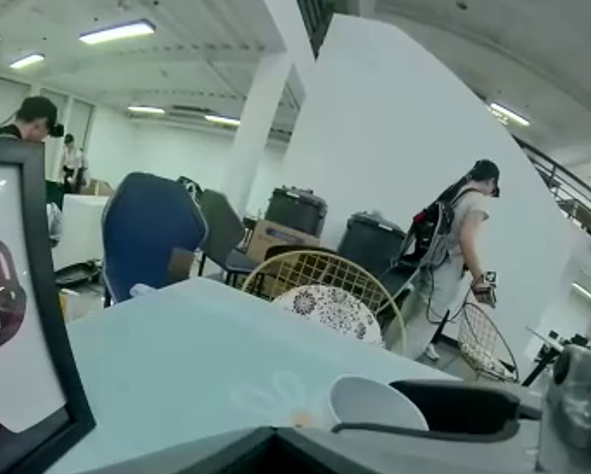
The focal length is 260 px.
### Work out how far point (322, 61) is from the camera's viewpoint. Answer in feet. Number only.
10.1

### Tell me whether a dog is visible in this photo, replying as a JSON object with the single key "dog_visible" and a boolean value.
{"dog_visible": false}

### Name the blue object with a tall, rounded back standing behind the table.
It is a chair.

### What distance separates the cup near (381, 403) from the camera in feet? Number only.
0.5

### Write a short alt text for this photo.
A tilted view across a pale blue table in a white-walled room, with chairs, dark bins and a person in a cap carrying a wire basket.

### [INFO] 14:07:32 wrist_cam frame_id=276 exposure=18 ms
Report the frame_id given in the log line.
The frame_id is 276.

